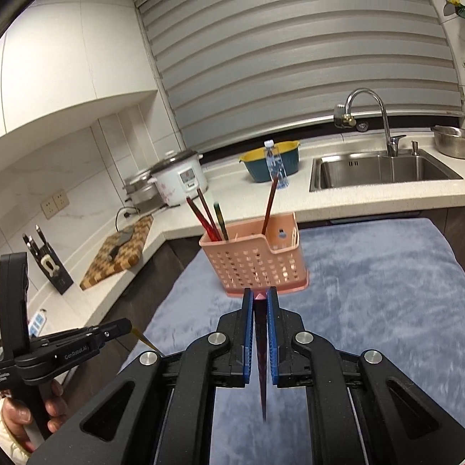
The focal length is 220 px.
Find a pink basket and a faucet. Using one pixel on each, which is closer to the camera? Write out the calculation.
Pink basket: at (254, 260), depth ≈ 40.5 cm
Faucet: at (344, 118), depth ≈ 69.8 cm
Compare the depths: 40.5 < 69.8
Closer to the camera: pink basket
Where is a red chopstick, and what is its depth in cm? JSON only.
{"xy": [205, 223], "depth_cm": 44.8}
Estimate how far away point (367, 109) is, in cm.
87.1
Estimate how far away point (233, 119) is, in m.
1.071
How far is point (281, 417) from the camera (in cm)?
23.1
